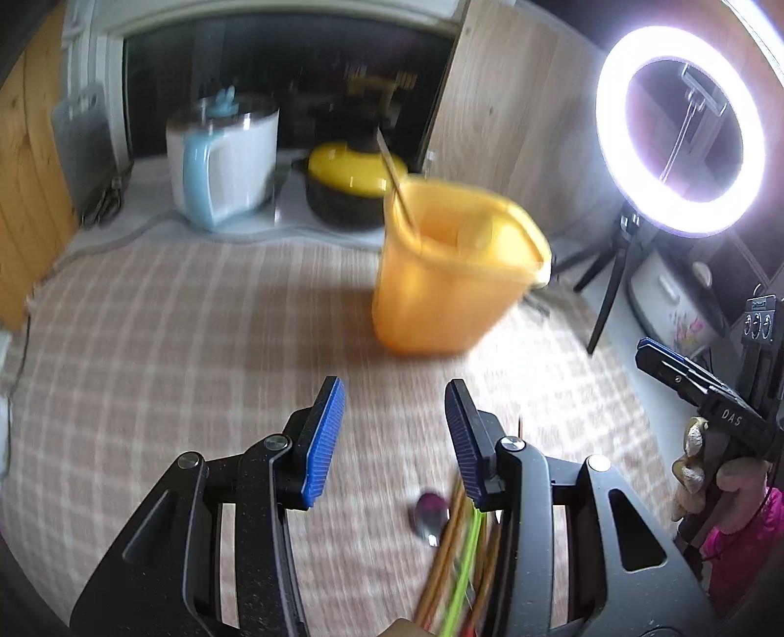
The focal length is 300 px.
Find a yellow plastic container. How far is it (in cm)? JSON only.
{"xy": [450, 277], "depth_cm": 20.9}
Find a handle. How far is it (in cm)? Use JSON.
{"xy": [200, 142], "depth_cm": 24.9}
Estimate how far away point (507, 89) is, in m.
0.37
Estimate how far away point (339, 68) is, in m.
0.39
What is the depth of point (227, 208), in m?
0.34
